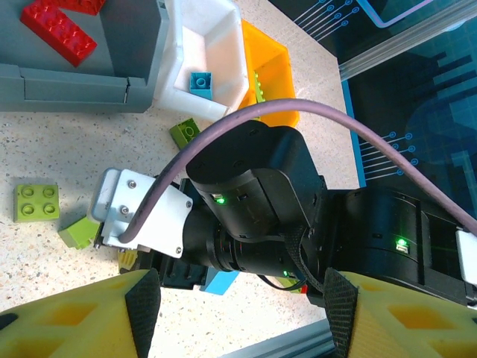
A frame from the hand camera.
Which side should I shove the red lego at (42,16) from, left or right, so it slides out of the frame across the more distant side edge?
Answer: left
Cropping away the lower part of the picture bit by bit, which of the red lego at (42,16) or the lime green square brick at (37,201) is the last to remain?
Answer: the red lego
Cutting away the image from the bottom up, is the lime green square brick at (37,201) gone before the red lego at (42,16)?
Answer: yes
